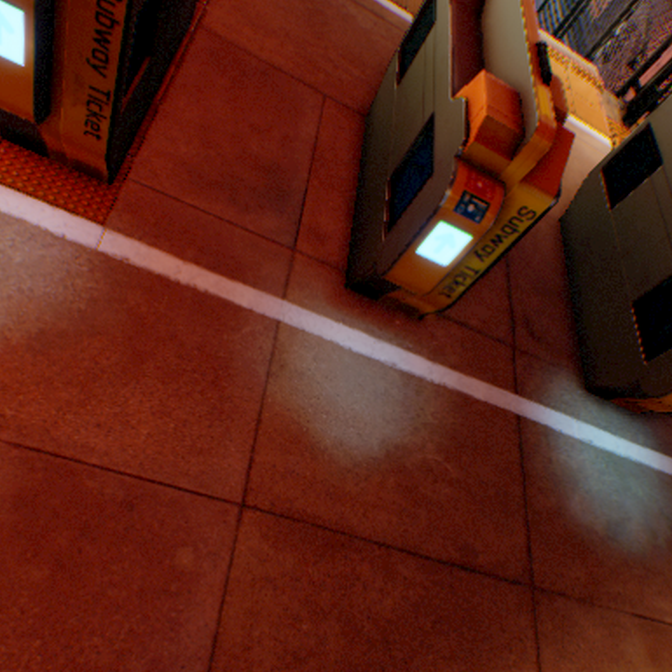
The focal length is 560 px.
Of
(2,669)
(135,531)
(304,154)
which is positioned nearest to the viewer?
(2,669)

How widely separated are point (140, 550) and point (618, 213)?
374cm

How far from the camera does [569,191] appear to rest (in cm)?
508

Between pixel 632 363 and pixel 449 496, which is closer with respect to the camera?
pixel 449 496

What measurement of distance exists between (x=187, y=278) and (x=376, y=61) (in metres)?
2.89

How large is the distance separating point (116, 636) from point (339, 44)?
432 cm

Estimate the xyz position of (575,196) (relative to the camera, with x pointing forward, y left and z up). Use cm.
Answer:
(460, -185, 105)

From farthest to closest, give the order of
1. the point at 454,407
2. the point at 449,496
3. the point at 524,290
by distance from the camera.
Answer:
the point at 524,290
the point at 454,407
the point at 449,496

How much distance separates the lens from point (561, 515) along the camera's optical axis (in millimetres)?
2921

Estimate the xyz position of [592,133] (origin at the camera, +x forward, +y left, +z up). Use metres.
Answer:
(6.02, -2.56, 1.97)

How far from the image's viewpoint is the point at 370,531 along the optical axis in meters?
2.35

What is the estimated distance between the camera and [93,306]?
2.38m

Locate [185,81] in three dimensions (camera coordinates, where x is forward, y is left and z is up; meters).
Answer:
(3.49, 0.88, 1.45)

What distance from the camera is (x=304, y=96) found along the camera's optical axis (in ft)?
13.1

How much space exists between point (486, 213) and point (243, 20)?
2719 mm

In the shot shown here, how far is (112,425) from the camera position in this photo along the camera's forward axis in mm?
2117

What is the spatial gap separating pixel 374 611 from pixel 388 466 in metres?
0.68

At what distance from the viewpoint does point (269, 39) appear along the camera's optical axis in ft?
13.7

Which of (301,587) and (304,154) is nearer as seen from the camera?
(301,587)

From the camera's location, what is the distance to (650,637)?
2727 millimetres

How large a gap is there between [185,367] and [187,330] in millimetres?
193

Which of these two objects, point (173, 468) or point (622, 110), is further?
point (622, 110)

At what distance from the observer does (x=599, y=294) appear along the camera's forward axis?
153 inches
